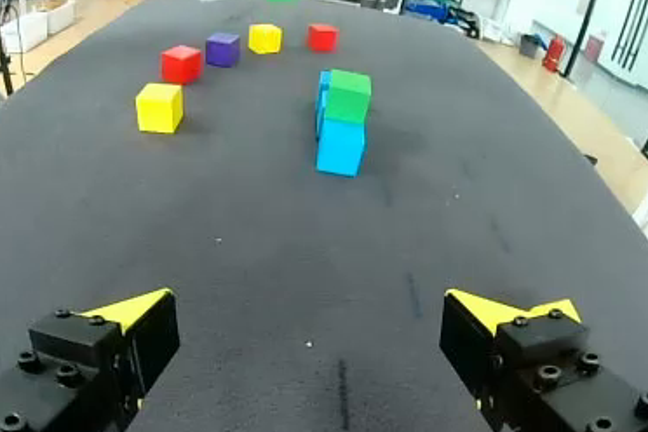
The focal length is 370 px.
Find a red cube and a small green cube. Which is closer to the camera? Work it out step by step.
Red cube: at (182, 61), depth ~ 33.0 cm
Small green cube: at (349, 93), depth ~ 25.6 cm
Comparison: 25.6 < 33.0
Closer: small green cube
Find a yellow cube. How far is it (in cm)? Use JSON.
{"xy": [162, 100], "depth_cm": 26.0}
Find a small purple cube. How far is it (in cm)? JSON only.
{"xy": [225, 47], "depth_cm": 38.0}
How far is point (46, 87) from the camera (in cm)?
30.5
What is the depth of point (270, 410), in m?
0.13
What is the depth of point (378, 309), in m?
0.18
